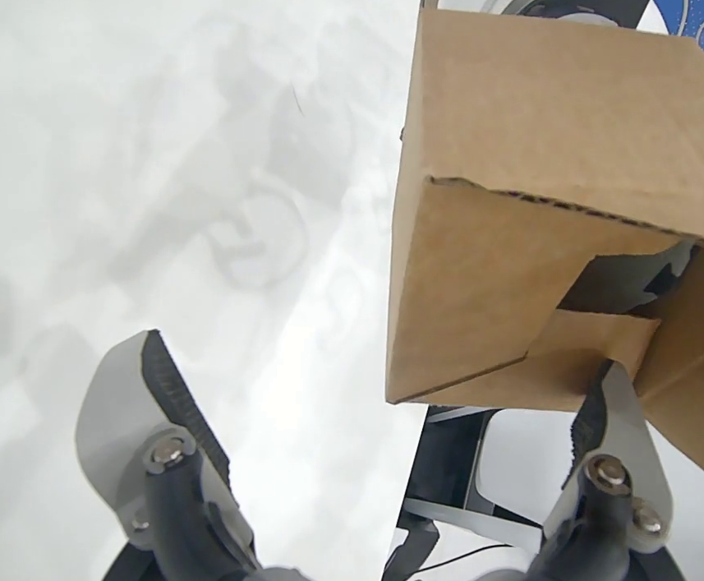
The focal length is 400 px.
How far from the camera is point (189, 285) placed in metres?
0.241

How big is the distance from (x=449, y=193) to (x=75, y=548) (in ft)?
0.761

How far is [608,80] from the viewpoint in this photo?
0.270 feet

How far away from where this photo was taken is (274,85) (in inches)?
11.88

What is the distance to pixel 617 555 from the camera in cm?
6.0

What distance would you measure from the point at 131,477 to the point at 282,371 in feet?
0.676

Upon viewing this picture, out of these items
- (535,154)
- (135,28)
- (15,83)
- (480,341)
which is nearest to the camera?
(535,154)

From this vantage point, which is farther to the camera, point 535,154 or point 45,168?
point 45,168

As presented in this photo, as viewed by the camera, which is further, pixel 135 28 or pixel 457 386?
pixel 135 28

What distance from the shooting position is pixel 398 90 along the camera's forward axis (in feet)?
1.393

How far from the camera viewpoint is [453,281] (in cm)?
7.7

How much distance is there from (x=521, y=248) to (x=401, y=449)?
0.366 metres

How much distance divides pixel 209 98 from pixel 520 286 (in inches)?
9.81

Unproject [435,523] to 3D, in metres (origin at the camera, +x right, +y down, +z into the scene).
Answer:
(0.204, 0.577, 0.893)

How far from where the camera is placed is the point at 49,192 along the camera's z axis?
194mm

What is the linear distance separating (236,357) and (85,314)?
0.086 meters

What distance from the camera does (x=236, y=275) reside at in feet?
0.870

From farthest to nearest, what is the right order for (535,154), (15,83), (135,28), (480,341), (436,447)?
(436,447)
(135,28)
(15,83)
(480,341)
(535,154)

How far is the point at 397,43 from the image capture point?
0.427 meters

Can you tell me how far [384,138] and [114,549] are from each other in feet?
1.253

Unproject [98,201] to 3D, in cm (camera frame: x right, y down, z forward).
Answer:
(-12.4, -4.3, 21.0)

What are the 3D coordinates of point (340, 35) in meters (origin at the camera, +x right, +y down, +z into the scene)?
(-0.009, -0.215, 0.360)

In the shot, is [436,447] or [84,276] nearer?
[84,276]
